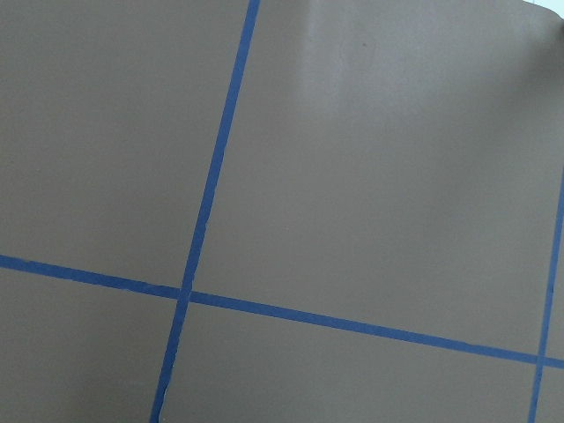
- What's the range from the camera to the surface at <519, 400>? In m, please. Just the number.
= 0.449
- Please tell me the depth of the surface at <151, 244> as seen from the camera. In m, please. Just the number.
= 0.365
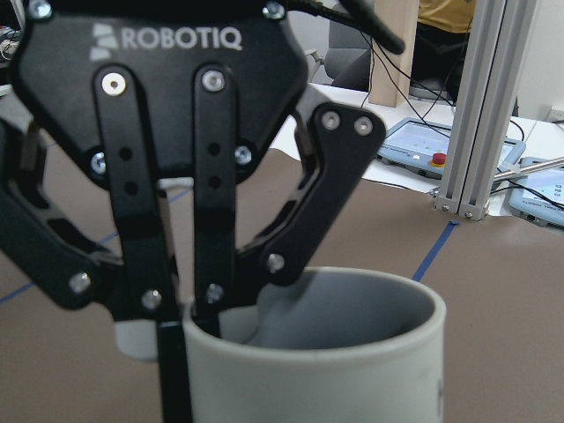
- What's the range from the camera to the surface at <424, 232>? In m, please. Just the number.
= 0.564
- Please tell me the depth of the surface at <239, 43> as seen from the camera. In m, please. Just the number.
= 0.121
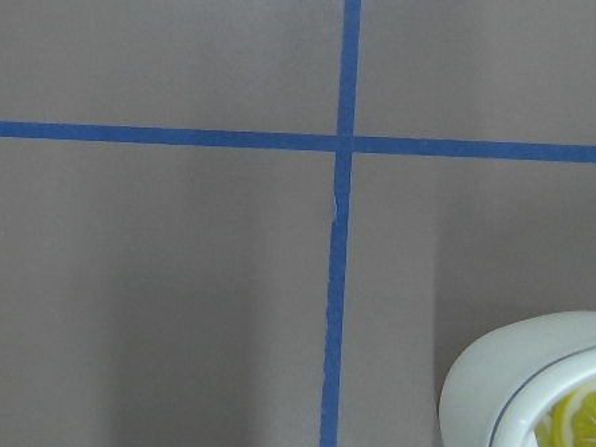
- What's the range from the camera to the surface at <563, 4>? In m, please. Just the number.
= 0.377
- Please tell me the depth of the surface at <333, 294> as seen from the camera. In m, please. Just the number.
= 0.370
